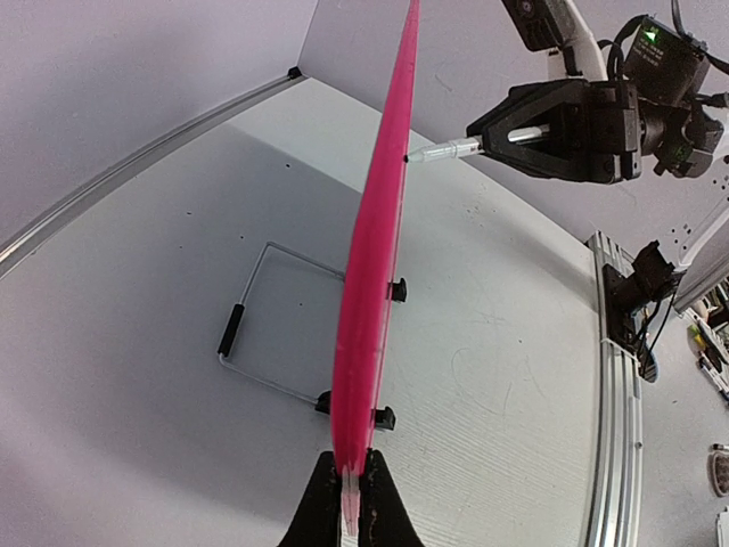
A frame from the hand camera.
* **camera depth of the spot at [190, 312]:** 14 inches
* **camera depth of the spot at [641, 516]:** 14 inches
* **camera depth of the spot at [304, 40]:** 29 inches
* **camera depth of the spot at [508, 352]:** 18 inches
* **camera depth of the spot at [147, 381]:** 12 inches
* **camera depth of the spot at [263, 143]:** 22 inches
